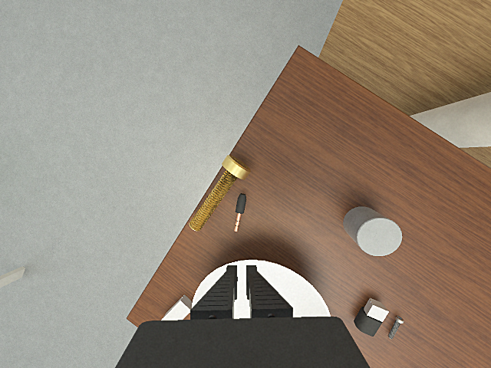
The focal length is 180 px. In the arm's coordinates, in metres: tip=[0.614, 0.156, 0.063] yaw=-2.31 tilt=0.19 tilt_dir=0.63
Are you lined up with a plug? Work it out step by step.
Plug: pixel (239, 209)
Spot straight below the gripper: (255, 225)
Error right in the image ≈ -0.021 m
Error up in the image ≈ 0.028 m
Image right, in the arm's axes = (cos(yaw), sin(yaw)) = (cos(-2.31), sin(-2.31)) = (-0.674, -0.739)
Image up, in the arm's axes = (-sin(yaw), cos(yaw)) = (0.739, -0.674)
Move = error right * image right + error up * image up = -0.021 * (-0.674, -0.739) + 0.028 * (0.739, -0.674) = (0.035, -0.003) m
Target = tip + move = (0.614, 0.156) + (0.035, -0.003) = (0.649, 0.153) m
Length of the move = sqrt(0.035^2 + (-0.003)^2) = 0.035 m
Lined up (within 0.02 m)? 0.035 >= 0.02, so no
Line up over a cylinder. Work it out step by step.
Cylinder: pixel (372, 231)
Spot straight below the gripper: (255, 225)
Error right in the image ≈ 0.135 m
Error up in the image ≈ 0.021 m, after correcting for the viewing angle (in raw pixels, the point is below the landing spot)
Image right, in the arm's axes = (cos(yaw), sin(yaw)) = (cos(-2.31), sin(-2.31)) = (-0.674, -0.739)
Image up, in the arm's axes = (-sin(yaw), cos(yaw)) = (0.739, -0.674)
Move = error right * image right + error up * image up = 0.135 * (-0.674, -0.739) + 0.021 * (0.739, -0.674) = (-0.075, -0.114) m
Target = tip + move = (0.614, 0.156) + (-0.075, -0.114) = (0.539, 0.042) m
Length of the move = sqrt((-0.075)^2 + (-0.114)^2) = 0.136 m
Lined up before the move (within 0.02 m)? 0.136 >= 0.02, so no
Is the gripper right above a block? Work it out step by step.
Block: pixel (179, 310)
Spot straight below the gripper: (255, 225)
Error right in the image ≈ -0.123 m
Error up in the image ≈ -0.149 m
Image right, in the arm's axes = (cos(yaw), sin(yaw)) = (cos(-2.31), sin(-2.31)) = (-0.674, -0.739)
Image up, in the arm's axes = (-sin(yaw), cos(yaw)) = (0.739, -0.674)
Move = error right * image right + error up * image up = -0.123 * (-0.674, -0.739) + (-0.149) * (0.739, -0.674) = (-0.027, 0.191) m
Target = tip + move = (0.614, 0.156) + (-0.027, 0.191) = (0.587, 0.347) m
Length of the move = sqrt((-0.027)^2 + 0.191^2) = 0.193 m
Lined up (within 0.02 m)? 0.193 >= 0.02, so no
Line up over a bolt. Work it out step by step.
Bolt: pixel (219, 190)
Spot straight below the gripper: (255, 225)
Error right in the image ≈ -0.045 m
Error up in the image ≈ 0.057 m
Image right, in the arm's axes = (cos(yaw), sin(yaw)) = (cos(-2.31), sin(-2.31)) = (-0.674, -0.739)
Image up, in the arm's axes = (-sin(yaw), cos(yaw)) = (0.739, -0.674)
Move = error right * image right + error up * image up = -0.045 * (-0.674, -0.739) + 0.057 * (0.739, -0.674) = (0.072, -0.005) m
Target = tip + move = (0.614, 0.156) + (0.072, -0.005) = (0.686, 0.151) m
Length of the move = sqrt(0.072^2 + (-0.005)^2) = 0.072 m
Lined up before the move (within 0.02 m)? 0.072 >= 0.02, so no
